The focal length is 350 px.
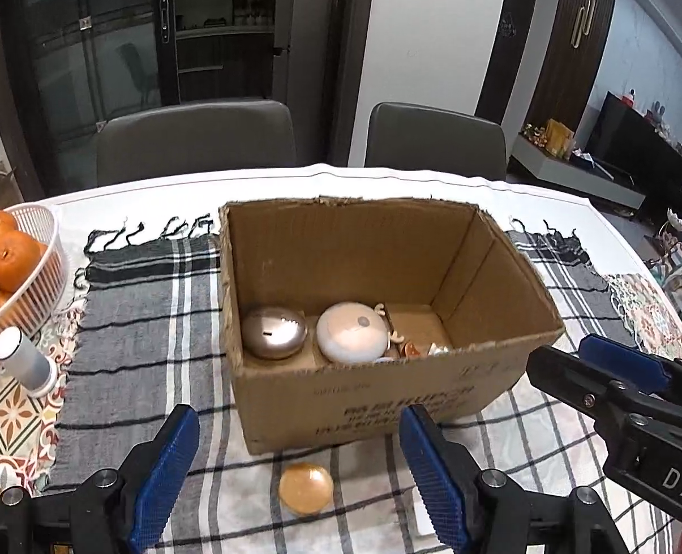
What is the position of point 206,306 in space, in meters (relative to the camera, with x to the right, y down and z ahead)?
(-0.147, 0.030, 0.360)

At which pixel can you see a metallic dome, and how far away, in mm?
[275, 333], 304 mm

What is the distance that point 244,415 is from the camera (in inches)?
7.44

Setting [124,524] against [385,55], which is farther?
[385,55]

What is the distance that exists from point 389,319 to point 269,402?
0.689 feet

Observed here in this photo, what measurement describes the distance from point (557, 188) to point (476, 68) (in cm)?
158.9

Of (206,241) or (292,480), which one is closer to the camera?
(292,480)

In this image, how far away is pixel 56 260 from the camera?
319mm

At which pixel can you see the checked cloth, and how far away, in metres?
[133, 343], 0.311 metres

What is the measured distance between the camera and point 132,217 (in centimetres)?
45.8

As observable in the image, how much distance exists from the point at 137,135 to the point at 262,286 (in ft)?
1.424

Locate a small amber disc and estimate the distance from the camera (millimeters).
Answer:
[306,488], 215 millimeters

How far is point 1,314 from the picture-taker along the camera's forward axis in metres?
0.228

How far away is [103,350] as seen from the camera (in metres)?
0.297

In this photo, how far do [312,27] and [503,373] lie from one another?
1.547 metres

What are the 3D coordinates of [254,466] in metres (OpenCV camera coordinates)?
(-0.069, 0.157, 0.252)

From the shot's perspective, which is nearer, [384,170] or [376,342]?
[376,342]

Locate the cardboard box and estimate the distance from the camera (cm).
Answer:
(360,411), 21.8 cm

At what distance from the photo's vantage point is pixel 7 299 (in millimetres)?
247

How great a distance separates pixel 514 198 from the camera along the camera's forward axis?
0.687 metres

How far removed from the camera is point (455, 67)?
1268mm
